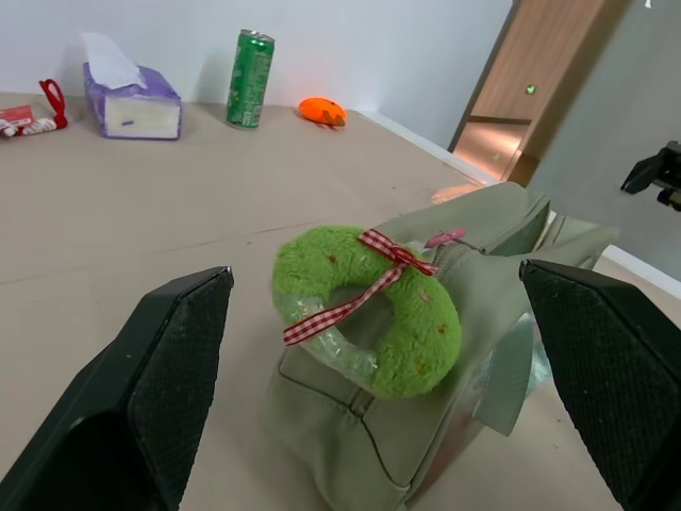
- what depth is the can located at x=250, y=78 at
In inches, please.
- 24.7 inches
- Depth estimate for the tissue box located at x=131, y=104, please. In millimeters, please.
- 506 millimeters
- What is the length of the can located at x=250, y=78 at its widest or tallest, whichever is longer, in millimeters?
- 140 millimeters
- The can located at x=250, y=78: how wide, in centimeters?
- 5.4 centimeters
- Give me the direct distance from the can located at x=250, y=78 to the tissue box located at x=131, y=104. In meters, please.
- 0.190 meters
